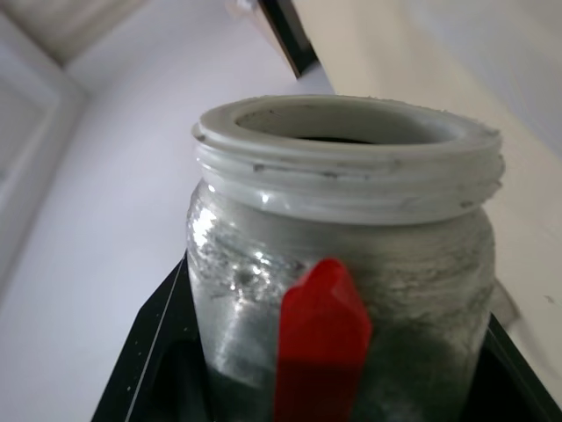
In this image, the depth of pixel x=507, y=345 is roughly 2.5 in.
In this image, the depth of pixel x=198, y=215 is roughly 2.5 in.
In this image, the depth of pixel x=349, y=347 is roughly 2.4 in.
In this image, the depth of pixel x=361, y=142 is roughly 2.9 in.
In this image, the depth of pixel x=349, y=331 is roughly 2.3 in.
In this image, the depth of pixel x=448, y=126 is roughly 2.5 in.
